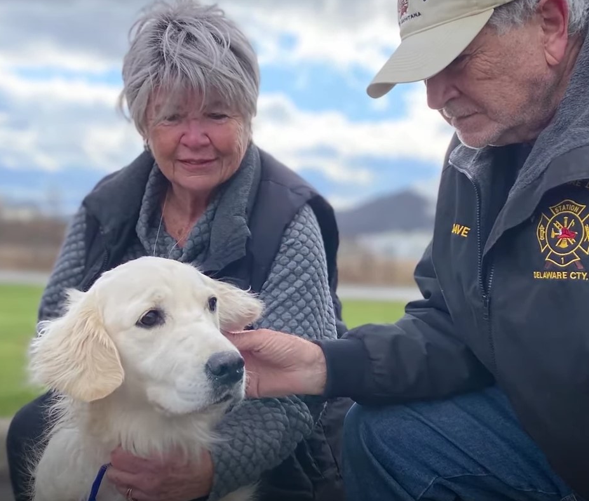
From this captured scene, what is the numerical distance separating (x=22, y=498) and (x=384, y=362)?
1393 millimetres

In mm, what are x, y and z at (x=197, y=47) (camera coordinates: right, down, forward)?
(-319, -664, 2497)

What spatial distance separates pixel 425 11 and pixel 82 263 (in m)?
1.43

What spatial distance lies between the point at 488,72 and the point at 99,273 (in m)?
1.40

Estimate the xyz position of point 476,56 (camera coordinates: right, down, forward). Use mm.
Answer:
(491, -523, 2057)

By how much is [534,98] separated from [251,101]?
969 millimetres

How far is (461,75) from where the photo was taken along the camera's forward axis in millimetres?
2095

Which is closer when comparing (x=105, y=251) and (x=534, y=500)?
(x=534, y=500)

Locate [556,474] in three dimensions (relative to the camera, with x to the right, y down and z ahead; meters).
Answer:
(0.73, 0.62, 2.11)

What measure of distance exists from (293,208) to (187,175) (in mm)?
382

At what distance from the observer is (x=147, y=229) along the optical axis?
8.65 feet

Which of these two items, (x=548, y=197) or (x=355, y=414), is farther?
(x=355, y=414)

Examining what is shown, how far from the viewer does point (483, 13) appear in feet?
6.57

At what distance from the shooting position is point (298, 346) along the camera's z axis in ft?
7.48

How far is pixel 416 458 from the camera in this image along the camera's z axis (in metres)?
2.24

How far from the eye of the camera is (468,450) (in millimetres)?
2202

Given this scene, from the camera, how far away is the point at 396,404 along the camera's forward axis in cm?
233

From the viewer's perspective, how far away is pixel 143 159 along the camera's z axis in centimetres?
277

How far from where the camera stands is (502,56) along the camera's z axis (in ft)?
6.70

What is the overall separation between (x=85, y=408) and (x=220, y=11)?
1.42 metres
